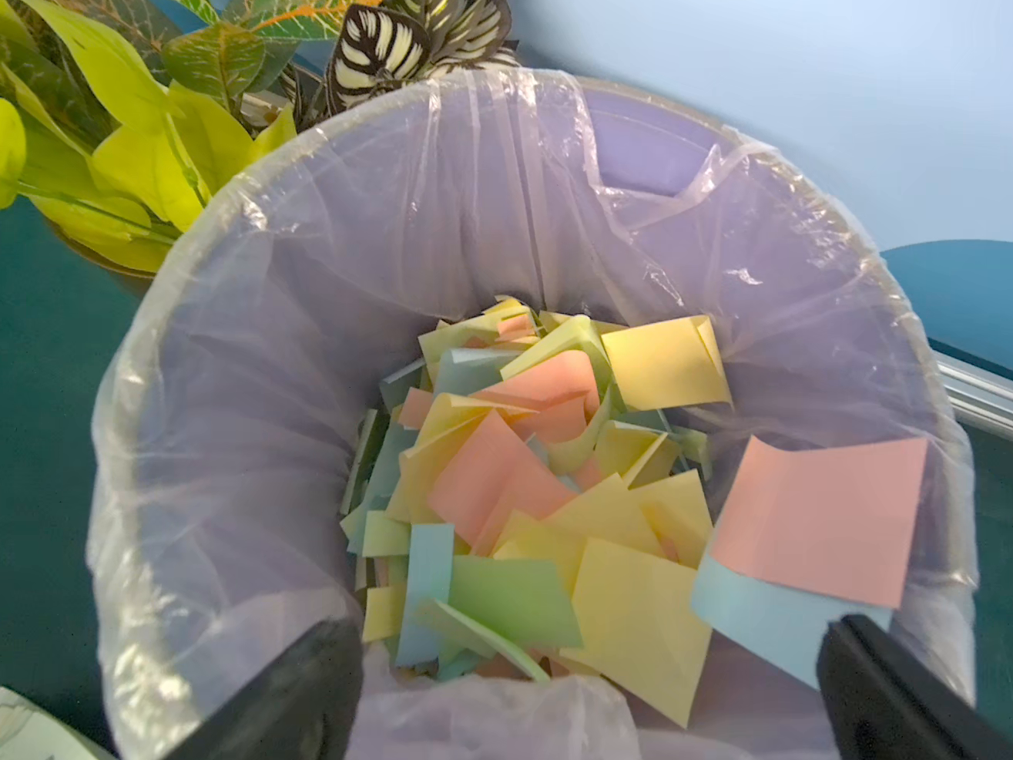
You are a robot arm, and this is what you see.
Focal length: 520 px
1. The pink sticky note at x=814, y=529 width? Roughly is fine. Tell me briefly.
About 65 millimeters, judging by the image.
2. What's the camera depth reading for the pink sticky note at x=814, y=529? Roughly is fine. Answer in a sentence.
I'd estimate 179 millimeters.
